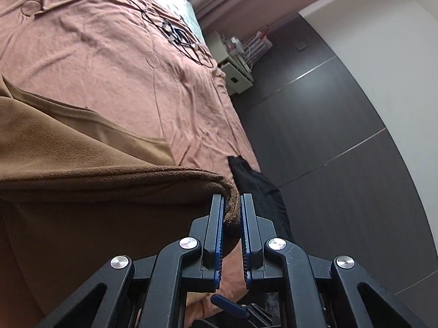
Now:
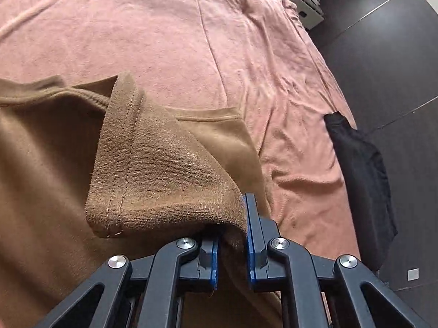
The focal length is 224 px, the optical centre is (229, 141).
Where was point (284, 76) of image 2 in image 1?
[201, 128]
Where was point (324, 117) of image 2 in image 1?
[227, 157]
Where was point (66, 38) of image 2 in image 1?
[82, 81]
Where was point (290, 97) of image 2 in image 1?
[203, 141]
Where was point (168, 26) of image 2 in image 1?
[135, 86]
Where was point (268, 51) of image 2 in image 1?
[192, 110]
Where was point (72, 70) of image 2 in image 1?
[86, 101]
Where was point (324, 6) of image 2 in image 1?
[255, 73]
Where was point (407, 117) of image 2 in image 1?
[319, 168]
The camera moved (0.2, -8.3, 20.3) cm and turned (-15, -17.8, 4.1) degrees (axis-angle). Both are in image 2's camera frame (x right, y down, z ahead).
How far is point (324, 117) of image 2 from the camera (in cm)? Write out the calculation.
In image 1: (227, 157)
Lens distortion: too large to triangulate
Depth: about 45.2 cm
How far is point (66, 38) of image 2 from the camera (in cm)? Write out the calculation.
In image 1: (82, 81)
Lens distortion: too large to triangulate
Depth: about 17.6 cm
